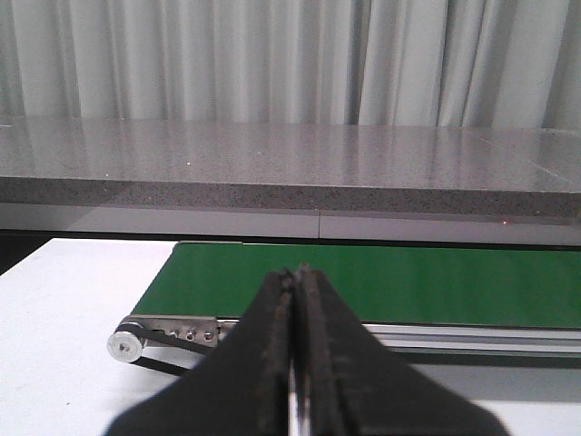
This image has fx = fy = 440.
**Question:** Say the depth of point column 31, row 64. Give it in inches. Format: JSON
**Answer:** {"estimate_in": 43.1}

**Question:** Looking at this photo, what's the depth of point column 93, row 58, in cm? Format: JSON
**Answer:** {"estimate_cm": 108.6}

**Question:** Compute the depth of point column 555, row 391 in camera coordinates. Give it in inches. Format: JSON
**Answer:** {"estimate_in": 15.2}

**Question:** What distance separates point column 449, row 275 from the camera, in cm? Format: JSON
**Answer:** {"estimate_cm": 44.2}

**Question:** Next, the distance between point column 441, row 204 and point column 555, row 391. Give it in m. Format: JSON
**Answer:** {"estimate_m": 0.306}

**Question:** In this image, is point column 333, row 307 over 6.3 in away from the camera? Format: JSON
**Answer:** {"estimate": false}

